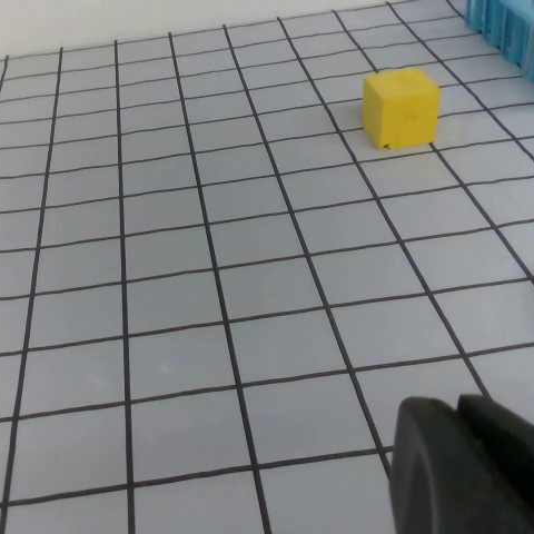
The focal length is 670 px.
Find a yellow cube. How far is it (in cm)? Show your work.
Position in the image: (401, 106)
Opposite edges: (401, 69), (401, 147)
Size in pixels = 147 - 69 = 78 px
Actual size ~ 5.3 cm
Depth = focal length * actual size / size in pixels = 670 * 5.3 / 78 = 45.5 cm
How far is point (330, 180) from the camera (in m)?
0.427
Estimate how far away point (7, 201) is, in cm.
44.3
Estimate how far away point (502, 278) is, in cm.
34.1
